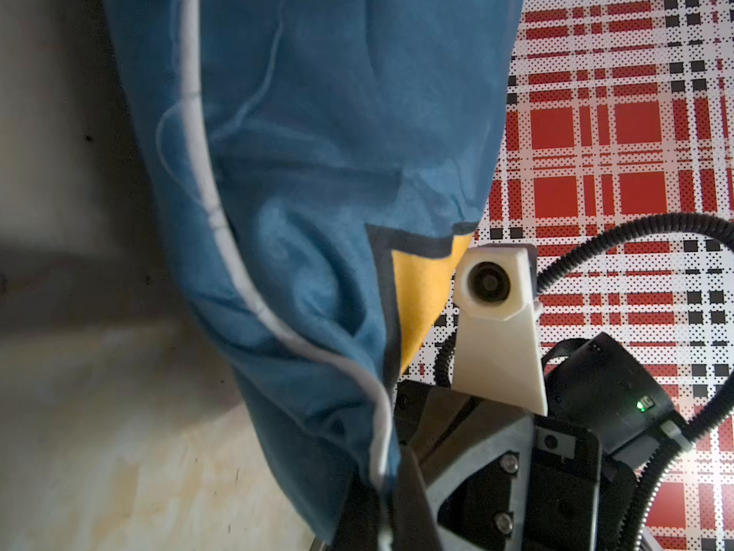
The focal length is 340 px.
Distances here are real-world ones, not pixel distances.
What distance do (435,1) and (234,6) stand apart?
0.06 meters

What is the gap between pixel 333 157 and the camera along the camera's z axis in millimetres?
78

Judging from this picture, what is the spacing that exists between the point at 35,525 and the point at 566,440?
18.7cm

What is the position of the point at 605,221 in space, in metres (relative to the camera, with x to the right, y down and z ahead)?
(0.398, -0.084, 0.559)

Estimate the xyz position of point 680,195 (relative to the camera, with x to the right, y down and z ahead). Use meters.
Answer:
(0.513, -0.123, 0.542)

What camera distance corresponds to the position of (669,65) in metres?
0.56

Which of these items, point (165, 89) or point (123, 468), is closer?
point (165, 89)

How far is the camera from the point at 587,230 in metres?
0.56

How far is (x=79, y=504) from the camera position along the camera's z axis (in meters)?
0.10

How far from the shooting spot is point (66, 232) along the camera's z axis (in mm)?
93

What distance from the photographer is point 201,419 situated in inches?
6.08

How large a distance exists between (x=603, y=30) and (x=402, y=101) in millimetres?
727

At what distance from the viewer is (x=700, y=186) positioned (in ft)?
1.77

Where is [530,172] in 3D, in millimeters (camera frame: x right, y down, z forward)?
(285, -167, 585)

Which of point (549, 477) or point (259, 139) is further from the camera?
point (549, 477)

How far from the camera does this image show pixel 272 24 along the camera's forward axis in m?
0.07

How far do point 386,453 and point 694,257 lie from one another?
0.72 m

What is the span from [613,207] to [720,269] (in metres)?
0.19

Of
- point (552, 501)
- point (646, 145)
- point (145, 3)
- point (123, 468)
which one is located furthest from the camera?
point (646, 145)

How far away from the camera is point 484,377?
181 millimetres

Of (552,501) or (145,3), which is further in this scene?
(552,501)

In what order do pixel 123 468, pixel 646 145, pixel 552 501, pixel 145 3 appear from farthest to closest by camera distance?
pixel 646 145, pixel 552 501, pixel 123 468, pixel 145 3

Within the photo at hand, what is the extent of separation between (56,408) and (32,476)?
0.01 m
